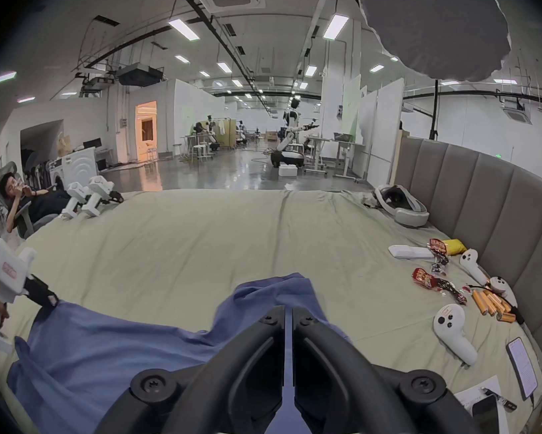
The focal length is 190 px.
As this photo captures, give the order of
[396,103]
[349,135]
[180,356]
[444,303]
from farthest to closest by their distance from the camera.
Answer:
[349,135]
[396,103]
[444,303]
[180,356]

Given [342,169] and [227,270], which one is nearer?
[227,270]

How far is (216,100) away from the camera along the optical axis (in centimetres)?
624.9

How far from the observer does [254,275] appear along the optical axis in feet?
1.235

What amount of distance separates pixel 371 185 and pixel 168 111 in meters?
6.862

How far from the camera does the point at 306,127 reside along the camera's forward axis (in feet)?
11.924

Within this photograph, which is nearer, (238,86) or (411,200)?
(411,200)

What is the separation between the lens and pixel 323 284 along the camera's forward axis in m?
0.350

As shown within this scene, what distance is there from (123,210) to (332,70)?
20.841 feet

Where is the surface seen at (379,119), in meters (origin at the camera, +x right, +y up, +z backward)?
(1.714, 1.619, -2.492)

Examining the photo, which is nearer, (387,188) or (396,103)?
(387,188)

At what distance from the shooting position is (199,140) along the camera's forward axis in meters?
5.640

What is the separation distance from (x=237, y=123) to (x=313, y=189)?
16.557 ft

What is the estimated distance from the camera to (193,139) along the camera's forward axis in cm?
582.9

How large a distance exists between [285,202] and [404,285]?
1.743 feet

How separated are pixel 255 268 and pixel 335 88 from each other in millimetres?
6201

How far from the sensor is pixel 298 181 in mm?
3128

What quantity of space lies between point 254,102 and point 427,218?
7.238 m

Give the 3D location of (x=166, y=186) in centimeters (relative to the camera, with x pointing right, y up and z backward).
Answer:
(-193.6, 57.9, -315.5)

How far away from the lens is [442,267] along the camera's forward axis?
35.5cm

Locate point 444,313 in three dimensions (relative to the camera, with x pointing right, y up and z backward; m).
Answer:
(0.315, -0.173, -0.215)

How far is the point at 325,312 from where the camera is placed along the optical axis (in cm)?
28.8

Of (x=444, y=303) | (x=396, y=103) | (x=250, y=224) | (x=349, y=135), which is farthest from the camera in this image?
(x=349, y=135)
